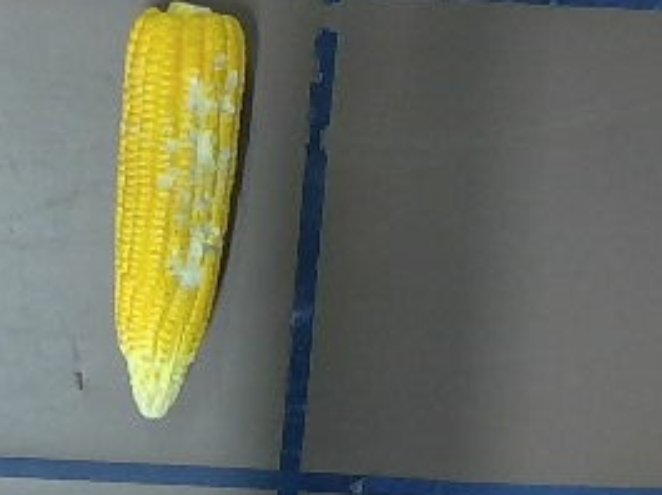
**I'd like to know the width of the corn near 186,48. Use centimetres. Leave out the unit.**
4.6

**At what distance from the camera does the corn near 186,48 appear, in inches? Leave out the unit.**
18.8

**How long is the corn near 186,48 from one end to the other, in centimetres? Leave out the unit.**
18.2

